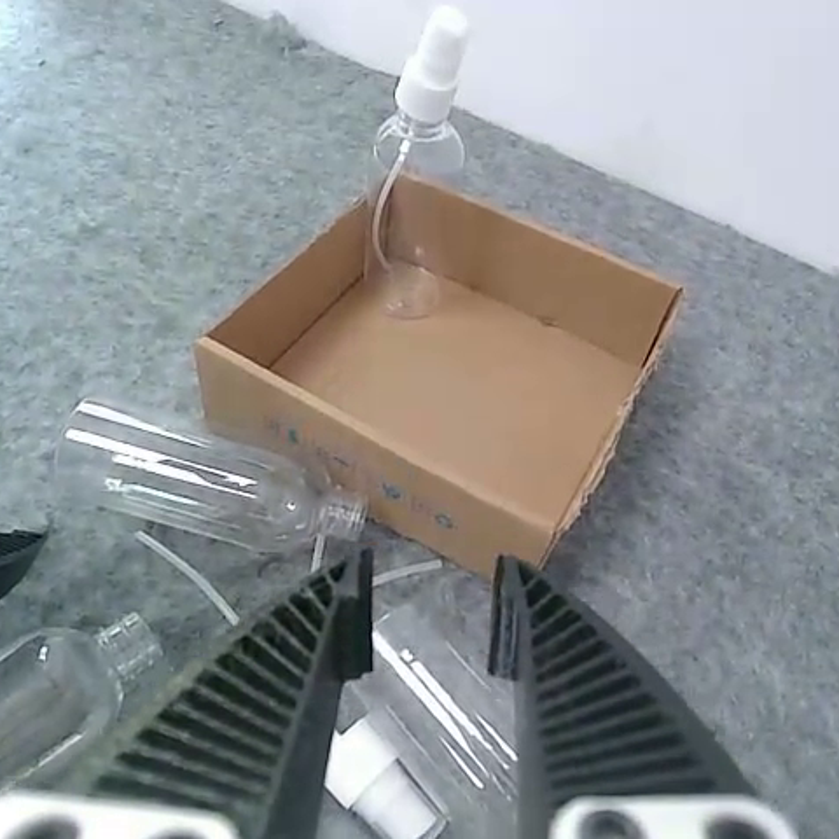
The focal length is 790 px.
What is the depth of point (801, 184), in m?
0.497
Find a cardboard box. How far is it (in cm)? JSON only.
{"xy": [476, 415], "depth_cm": 39.0}
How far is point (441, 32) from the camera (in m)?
0.333
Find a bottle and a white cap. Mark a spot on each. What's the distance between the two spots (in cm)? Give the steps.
Bottle: pixel (418, 140), depth ≈ 37.5 cm
White cap: pixel (425, 88), depth ≈ 35.0 cm
Offset in the image plane ≈ 1.5 cm
Depth offset = 37.5 − 35.0 = 2.5 cm
Distance = √(offset in the image plane² + depth offset²) = √(1.5² + 2.5²) = 2.9 cm
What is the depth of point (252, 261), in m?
0.437
